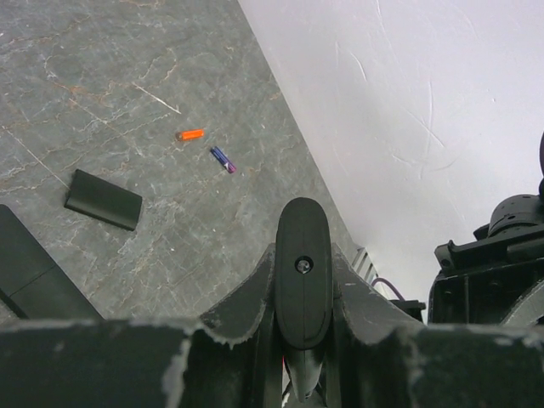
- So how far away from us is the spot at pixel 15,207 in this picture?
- The spot at pixel 15,207 sits 292 millimeters from the camera.
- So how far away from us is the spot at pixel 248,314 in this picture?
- The spot at pixel 248,314 sits 80 millimeters from the camera.
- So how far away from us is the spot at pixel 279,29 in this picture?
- The spot at pixel 279,29 sits 775 millimeters from the camera.
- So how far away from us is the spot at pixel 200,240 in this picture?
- The spot at pixel 200,240 sits 433 millimeters from the camera.
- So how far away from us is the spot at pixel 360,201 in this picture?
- The spot at pixel 360,201 sits 809 millimeters from the camera.
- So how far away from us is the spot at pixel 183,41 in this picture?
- The spot at pixel 183,41 sits 546 millimeters from the camera.
